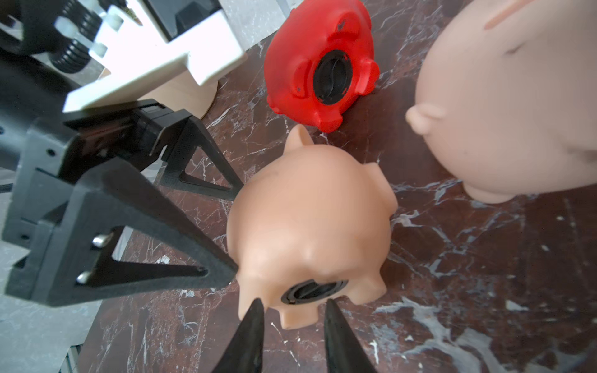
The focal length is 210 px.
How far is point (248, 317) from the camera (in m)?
0.081
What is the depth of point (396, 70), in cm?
22.9
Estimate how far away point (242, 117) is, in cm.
39.6
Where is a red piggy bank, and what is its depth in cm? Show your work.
Location: (322, 64)
Edge pixels: (264, 66), (378, 66)
Size in the image = 378 − 264 = 114 px
Real size ≈ 11.1 cm
Depth = focal length × real size ÷ size in the image = 210 × 11.1 ÷ 114 = 20.4 cm
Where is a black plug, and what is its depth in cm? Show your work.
Location: (315, 289)
Edge pixels: (281, 299), (346, 280)
Size in the image = √((346 − 281)² + (299 − 280)²) = 68 px
Real size ≈ 3.9 cm
Depth = focal length × real size ÷ size in the image = 210 × 3.9 ÷ 68 = 12.0 cm
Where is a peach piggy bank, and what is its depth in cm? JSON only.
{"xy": [310, 210], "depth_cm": 11.1}
